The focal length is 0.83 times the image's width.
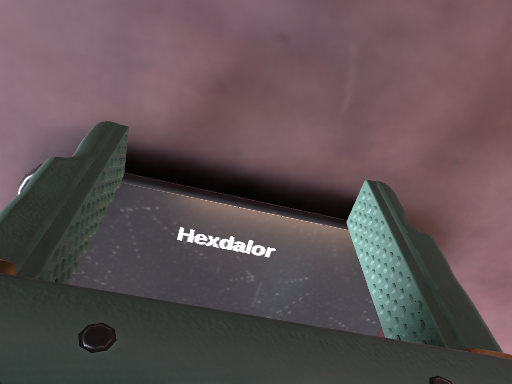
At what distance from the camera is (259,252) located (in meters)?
0.182

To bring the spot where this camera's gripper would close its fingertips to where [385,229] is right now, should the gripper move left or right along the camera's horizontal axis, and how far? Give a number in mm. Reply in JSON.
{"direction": "right", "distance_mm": 43}

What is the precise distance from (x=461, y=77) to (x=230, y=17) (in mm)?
90

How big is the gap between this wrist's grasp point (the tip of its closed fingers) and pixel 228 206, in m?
0.022

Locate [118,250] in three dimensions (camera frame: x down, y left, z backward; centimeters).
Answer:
(2.5, 5.8, -18.0)

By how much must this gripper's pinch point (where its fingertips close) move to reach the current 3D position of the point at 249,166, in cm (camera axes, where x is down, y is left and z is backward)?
(-0.6, -0.1, -2.9)

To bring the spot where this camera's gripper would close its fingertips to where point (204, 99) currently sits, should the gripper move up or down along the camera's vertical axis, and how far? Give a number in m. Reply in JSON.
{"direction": "up", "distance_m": 0.031}

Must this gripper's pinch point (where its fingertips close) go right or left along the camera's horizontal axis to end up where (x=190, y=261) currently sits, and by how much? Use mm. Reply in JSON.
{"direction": "left", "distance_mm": 24}

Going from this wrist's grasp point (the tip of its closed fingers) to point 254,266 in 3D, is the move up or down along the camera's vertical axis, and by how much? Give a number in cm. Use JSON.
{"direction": "down", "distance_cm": 3.7}

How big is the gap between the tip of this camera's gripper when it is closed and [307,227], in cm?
3.9

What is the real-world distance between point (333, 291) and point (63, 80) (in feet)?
0.466

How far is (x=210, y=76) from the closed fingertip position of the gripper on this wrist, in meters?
0.041

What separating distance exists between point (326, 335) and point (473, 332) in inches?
1.89

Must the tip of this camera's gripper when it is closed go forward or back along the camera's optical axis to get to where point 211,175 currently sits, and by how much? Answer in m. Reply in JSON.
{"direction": "forward", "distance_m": 0.031}

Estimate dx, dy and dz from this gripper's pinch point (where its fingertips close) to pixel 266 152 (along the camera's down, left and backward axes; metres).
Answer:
(-0.011, -0.008, -0.025)

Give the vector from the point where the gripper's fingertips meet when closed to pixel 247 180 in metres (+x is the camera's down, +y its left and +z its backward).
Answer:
(0.000, 0.000, -0.032)

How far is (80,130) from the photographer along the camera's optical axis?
17.2 centimetres

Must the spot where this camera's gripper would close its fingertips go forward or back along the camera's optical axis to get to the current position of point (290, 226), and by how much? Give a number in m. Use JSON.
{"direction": "forward", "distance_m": 0.023}

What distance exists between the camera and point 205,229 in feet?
0.576

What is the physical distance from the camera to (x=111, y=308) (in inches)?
2.41
